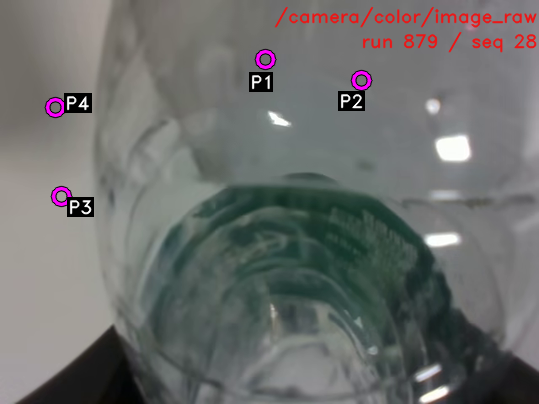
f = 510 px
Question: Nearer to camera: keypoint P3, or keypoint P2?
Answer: Keypoint P3.

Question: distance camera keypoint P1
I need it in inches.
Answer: 11.6 inches.

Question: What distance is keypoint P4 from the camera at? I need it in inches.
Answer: 10.3 inches.

